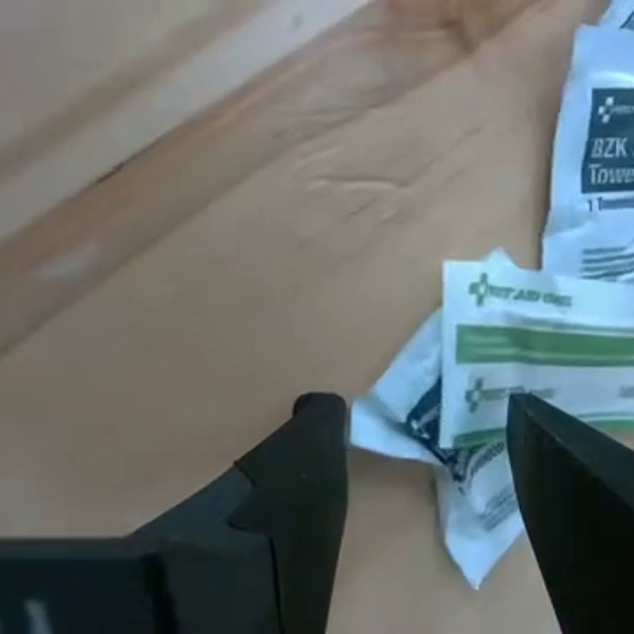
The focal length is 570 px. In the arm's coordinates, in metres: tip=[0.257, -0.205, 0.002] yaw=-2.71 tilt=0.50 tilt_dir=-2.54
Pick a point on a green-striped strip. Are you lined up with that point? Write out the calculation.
Green-striped strip: at (488, 344)
Where the gripper would land: (433, 421)
Error right in the image ≈ 0.011 m
Error up in the image ≈ 0.015 m
Image right, in the arm's axes = (cos(yaw), sin(yaw)) = (cos(-2.71), sin(-2.71)) = (-0.908, -0.418)
Image up, in the arm's axes = (-sin(yaw), cos(yaw)) = (0.418, -0.908)
Move = error right · image right + error up · image up = 0.011 · (-0.908, -0.418) + 0.015 · (0.418, -0.908) = (-0.004, -0.018) m
New position = tip + move = (0.257, -0.205) + (-0.004, -0.018) = (0.253, -0.223) m
Distance to move = √((-0.004)² + (-0.018)²) = 0.018 m
Lined up (within 0.02 m)? 0.018 < 0.02, so yes
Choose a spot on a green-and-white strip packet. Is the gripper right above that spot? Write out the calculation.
Green-and-white strip packet: at (594, 344)
Where the gripper would land: (433, 421)
Error right in the image ≈ 0.039 m
Error up in the image ≈ 0.011 m
Image right, in the arm's axes = (cos(yaw), sin(yaw)) = (cos(-2.71), sin(-2.71)) = (-0.908, -0.418)
Image up, in the arm's axes = (-sin(yaw), cos(yaw)) = (0.418, -0.908)
Move = error right · image right + error up · image up = 0.039 · (-0.908, -0.418) + 0.011 · (0.418, -0.908) = (-0.031, -0.026) m
New position = tip + move = (0.257, -0.205) + (-0.031, -0.026) = (0.226, -0.231) m
Distance to move = √((-0.031)² + (-0.026)²) = 0.040 m
Lined up (within 0.02 m)? 0.040 ≥ 0.02, so no
